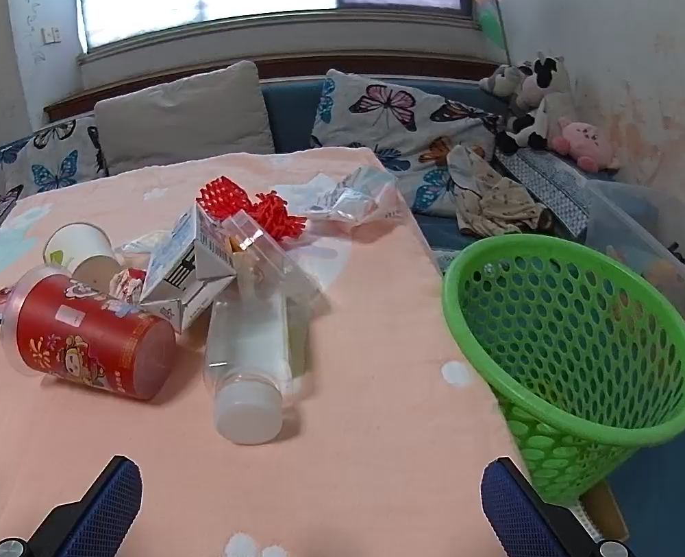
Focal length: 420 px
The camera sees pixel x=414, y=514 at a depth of 0.195 m.
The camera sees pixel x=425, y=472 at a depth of 0.217 m.
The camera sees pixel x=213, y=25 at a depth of 1.760 m.
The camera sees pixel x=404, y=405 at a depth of 0.258 m.
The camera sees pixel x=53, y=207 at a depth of 0.610 m.
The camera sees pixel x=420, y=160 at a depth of 1.265 m.
